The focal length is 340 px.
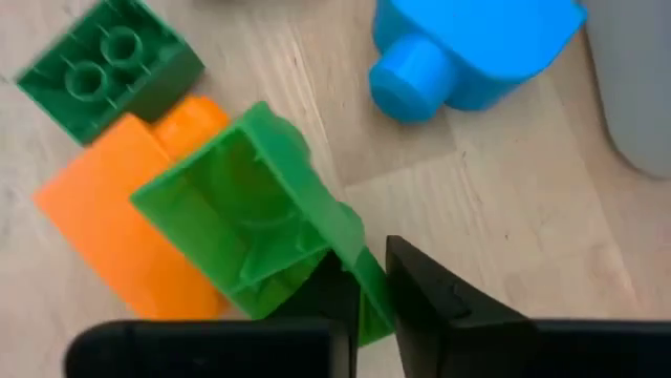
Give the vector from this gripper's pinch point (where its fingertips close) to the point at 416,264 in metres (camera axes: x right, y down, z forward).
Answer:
(0.009, -0.001, -0.027)

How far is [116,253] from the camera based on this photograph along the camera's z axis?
9.8 cm

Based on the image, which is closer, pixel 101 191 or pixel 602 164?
pixel 101 191

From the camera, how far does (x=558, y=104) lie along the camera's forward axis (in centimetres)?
13.7

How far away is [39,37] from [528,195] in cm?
20.6

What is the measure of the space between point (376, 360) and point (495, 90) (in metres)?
0.104

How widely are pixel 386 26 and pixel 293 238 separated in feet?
0.268

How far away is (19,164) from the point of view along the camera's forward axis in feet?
0.429

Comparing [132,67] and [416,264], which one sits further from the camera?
[132,67]

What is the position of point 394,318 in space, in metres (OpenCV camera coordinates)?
(0.015, 0.033, 0.087)

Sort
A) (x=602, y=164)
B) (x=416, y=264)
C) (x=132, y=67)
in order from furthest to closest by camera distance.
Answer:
(x=602, y=164) → (x=132, y=67) → (x=416, y=264)

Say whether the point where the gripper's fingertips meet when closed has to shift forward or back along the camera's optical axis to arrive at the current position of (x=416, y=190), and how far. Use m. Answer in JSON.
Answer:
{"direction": "forward", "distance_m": 0.023}

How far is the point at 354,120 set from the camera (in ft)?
0.443

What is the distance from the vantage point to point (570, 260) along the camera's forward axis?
13.1 cm

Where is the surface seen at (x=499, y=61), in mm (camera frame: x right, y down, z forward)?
(51, -41, 106)

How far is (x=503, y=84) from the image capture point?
0.108 metres

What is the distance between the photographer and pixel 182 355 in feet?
0.116

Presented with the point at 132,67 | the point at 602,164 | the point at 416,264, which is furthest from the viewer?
the point at 602,164

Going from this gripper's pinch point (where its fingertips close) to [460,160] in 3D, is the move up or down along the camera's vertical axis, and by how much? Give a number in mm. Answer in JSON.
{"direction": "up", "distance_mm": 31}

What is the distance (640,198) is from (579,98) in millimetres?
46

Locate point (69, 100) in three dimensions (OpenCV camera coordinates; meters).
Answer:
(-0.092, -0.031, 0.115)

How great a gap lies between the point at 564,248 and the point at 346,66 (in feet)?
0.366

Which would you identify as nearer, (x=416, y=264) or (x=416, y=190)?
(x=416, y=264)

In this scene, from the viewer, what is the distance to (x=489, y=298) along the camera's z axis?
65mm

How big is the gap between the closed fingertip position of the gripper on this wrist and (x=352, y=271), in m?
0.034

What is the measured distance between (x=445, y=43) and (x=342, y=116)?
4.6 cm

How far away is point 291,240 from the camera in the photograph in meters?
0.088
